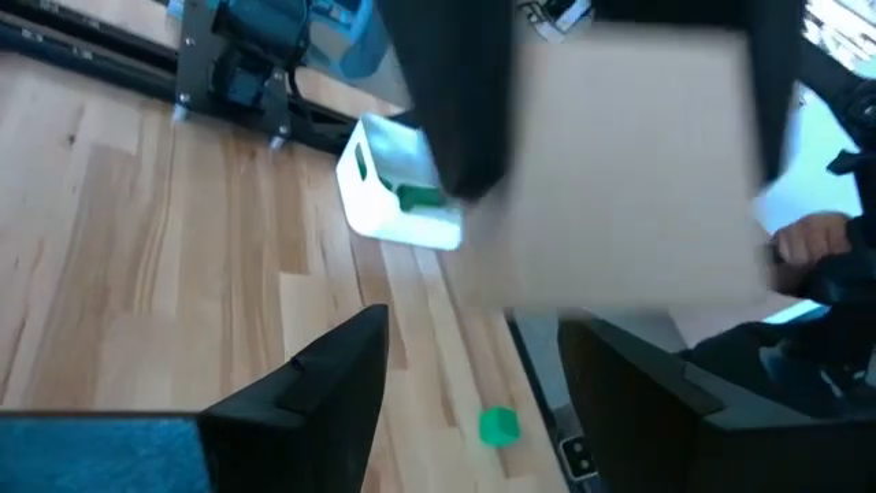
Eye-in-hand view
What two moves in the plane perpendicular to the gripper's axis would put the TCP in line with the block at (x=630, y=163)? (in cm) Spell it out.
right: two centimetres, up: five centimetres
